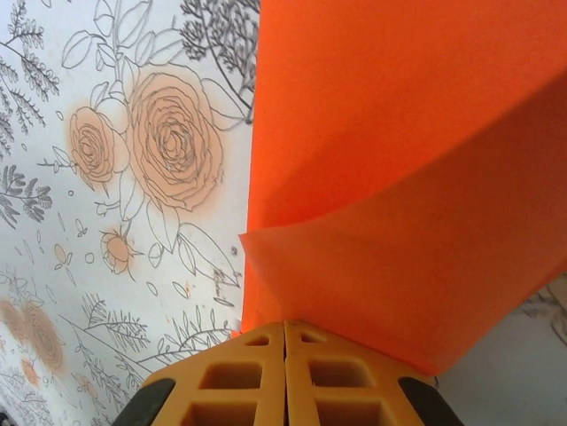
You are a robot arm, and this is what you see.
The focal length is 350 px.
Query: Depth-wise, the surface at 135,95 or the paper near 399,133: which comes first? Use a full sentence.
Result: Comparing the surface at 135,95 with the paper near 399,133, the nearer to the camera is the paper near 399,133.
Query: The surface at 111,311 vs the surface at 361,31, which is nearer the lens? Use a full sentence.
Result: When the surface at 111,311 and the surface at 361,31 are compared by distance to the camera, the closer is the surface at 361,31.
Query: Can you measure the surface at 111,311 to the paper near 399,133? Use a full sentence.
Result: The estimated distance from the paper near 399,133 to the surface at 111,311 is 5.4 inches.
